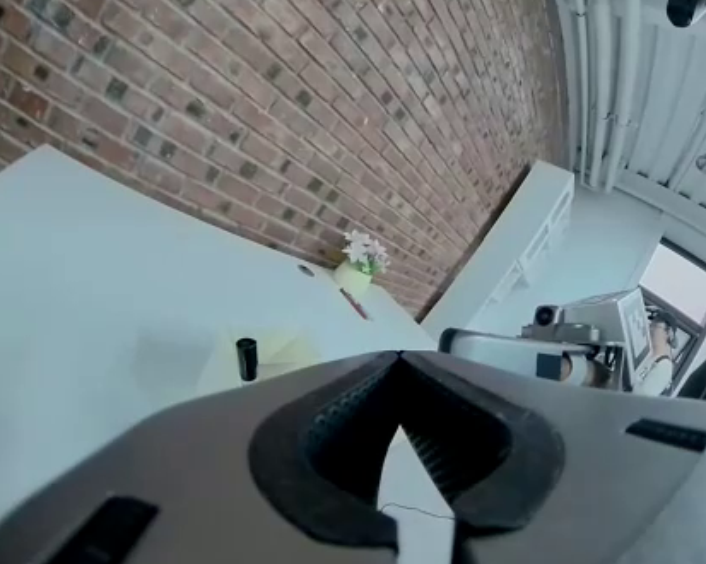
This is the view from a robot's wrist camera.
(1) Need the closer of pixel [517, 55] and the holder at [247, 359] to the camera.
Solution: the holder at [247, 359]
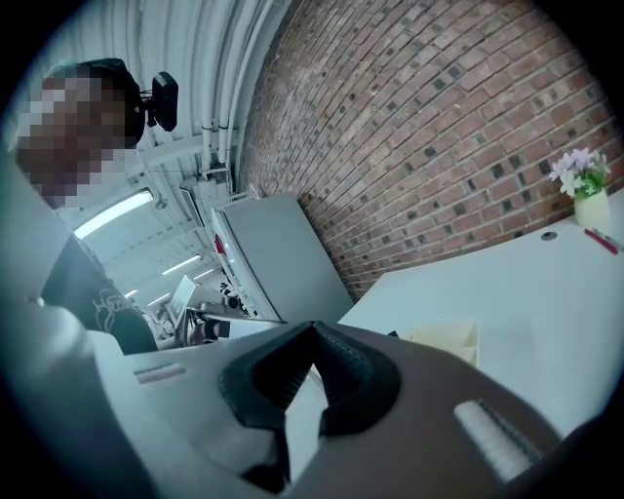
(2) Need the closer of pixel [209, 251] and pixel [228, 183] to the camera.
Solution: pixel [228, 183]
